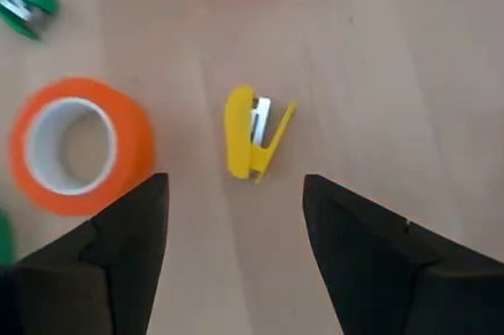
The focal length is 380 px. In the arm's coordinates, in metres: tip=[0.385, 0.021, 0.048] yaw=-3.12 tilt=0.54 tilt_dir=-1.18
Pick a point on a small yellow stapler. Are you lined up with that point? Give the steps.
Small yellow stapler: pixel (253, 134)
Where the gripper would land: (256, 186)
Offset right in the picture ~ 0.000 m
Offset up in the picture ~ 0.022 m
Picture right, in the arm's axes = (cos(yaw), sin(yaw)) = (cos(-3.12), sin(-3.12)) = (-1.000, -0.022)
Picture up, in the arm's axes = (-sin(yaw), cos(yaw)) = (0.022, -1.000)
Move = offset right * picture right + offset up * picture up = 0.000 * (-1.000, -0.022) + 0.022 * (0.022, -1.000) = (0.000, -0.022) m
Target = tip + move = (0.385, 0.021) + (0.000, -0.022) = (0.385, -0.001) m
Length of the move = sqrt(0.000**2 + (-0.022)**2) = 0.022 m
Lined up (within 0.02 m)? 0.022 >= 0.02, so no
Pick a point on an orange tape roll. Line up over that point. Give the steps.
Orange tape roll: pixel (82, 145)
Where the gripper would land: (256, 186)
Offset right in the picture ~ -0.087 m
Offset up in the picture ~ 0.020 m
Picture right, in the arm's axes = (cos(yaw), sin(yaw)) = (cos(-3.12), sin(-3.12)) = (-1.000, -0.022)
Picture up, in the arm's axes = (-sin(yaw), cos(yaw)) = (0.022, -1.000)
Move = offset right * picture right + offset up * picture up = -0.087 * (-1.000, -0.022) + 0.020 * (0.022, -1.000) = (0.087, -0.018) m
Target = tip + move = (0.385, 0.021) + (0.087, -0.018) = (0.472, 0.003) m
Length of the move = sqrt(0.087**2 + (-0.018)**2) = 0.089 m
Lined up already (within 0.02 m)? 0.089 >= 0.02, so no
